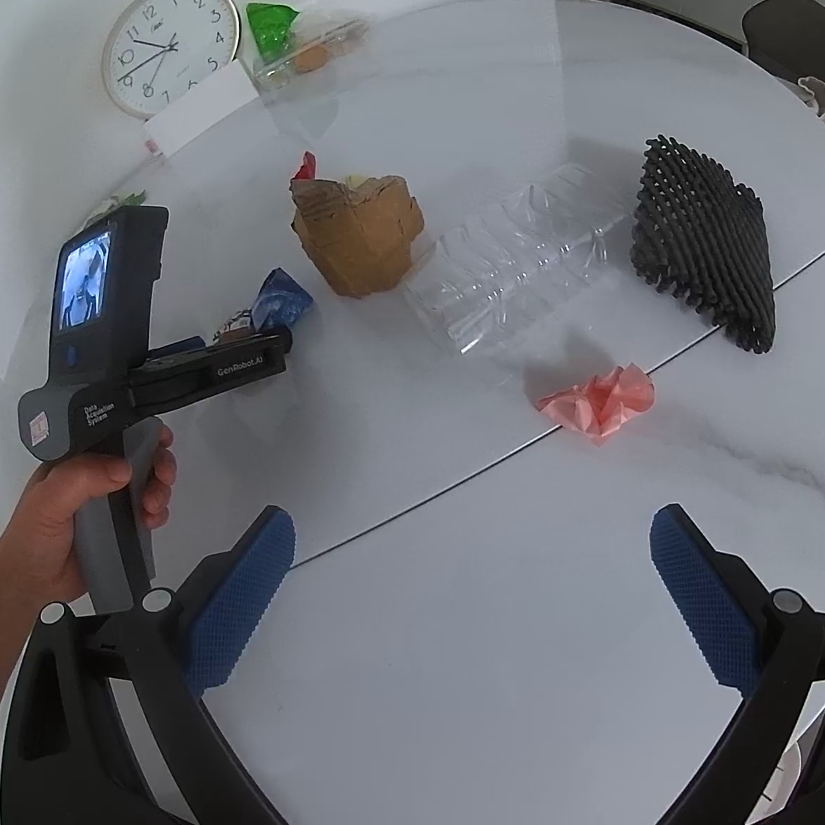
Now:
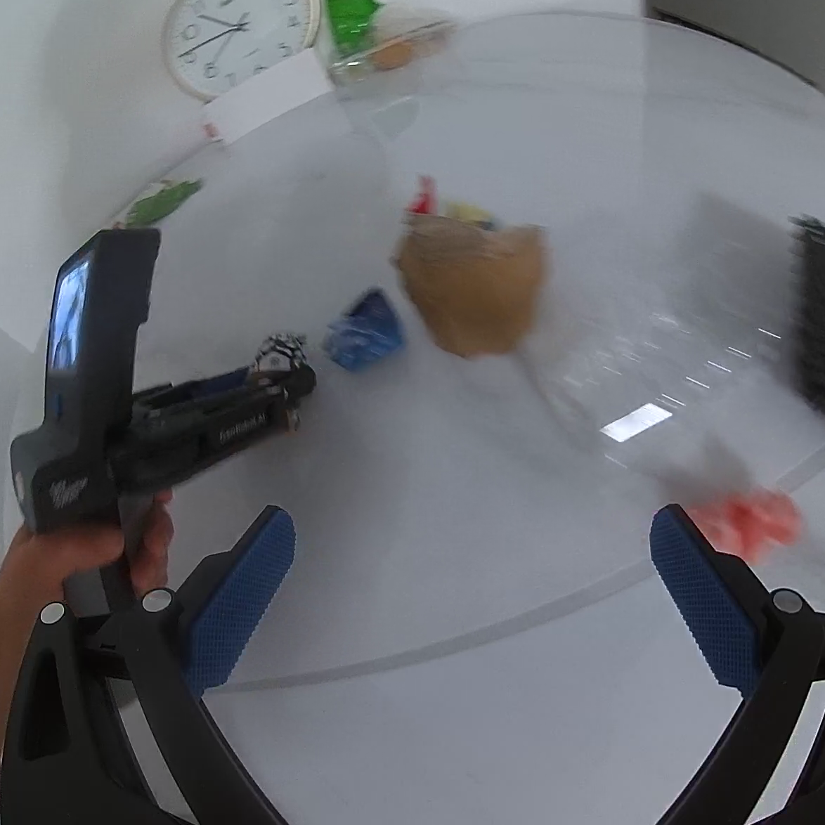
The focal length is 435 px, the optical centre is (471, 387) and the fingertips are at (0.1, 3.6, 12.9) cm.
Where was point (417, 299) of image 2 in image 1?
[311, 254]
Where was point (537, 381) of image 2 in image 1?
[414, 306]
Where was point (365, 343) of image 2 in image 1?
[279, 306]
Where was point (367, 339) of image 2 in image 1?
[281, 301]
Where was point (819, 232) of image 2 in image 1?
[673, 149]
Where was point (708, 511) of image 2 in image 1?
[567, 392]
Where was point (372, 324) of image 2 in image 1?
[286, 287]
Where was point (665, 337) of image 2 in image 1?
[520, 254]
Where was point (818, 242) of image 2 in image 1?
[670, 157]
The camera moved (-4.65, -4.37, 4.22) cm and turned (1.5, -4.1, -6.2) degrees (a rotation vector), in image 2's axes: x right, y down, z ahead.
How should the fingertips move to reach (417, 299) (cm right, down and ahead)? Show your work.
Same point in image 1: (311, 254)
Lens distortion: too large to triangulate
Estimated depth: about 22.4 cm
Right of the camera: about -2.8 cm
Down from the camera: about -4.7 cm
Offset = (right, down, depth) - fingertips = (-2.8, -4.7, 22.4) - (0.1, 3.6, 12.9) = (-2.9, -8.3, 9.5) cm
Is that point where the fingertips would close? no
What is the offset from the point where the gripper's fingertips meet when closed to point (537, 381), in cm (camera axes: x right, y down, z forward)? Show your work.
Same point in image 1: (414, 306)
Lens distortion: small
Corrected for the turn = (414, 306) rotated by (-1.5, 4.1, 6.2) degrees = (454, 314)
Disparity in x = 454 - 537 = -83 px
Pixels from centre = 454 - 471 = -17 px
Depth = (focal length * move right - pixels from centre * move ahead) / disparity = (435 * (-4.65) - (-17) * 4.22) / (-83) = (-2022.75 - (-71.74)) / (-83) = -1951.01 / (-83) = 23.5 cm
Right of the camera = (x - centre x) * depth / focal length = (537 - 471) * 23.5 / 435 = 3.6 cm
Down from the camera = (y - centre y) * depth / focal length = (381 - 387) * 23.5 / 435 = -0.3 cm
Offset = (right, down, depth) - fingertips = (3.6, -0.3, 23.5) - (0.1, 3.6, 12.9) = (3.5, -3.9, 10.6) cm
Is that point where the fingertips would close? no
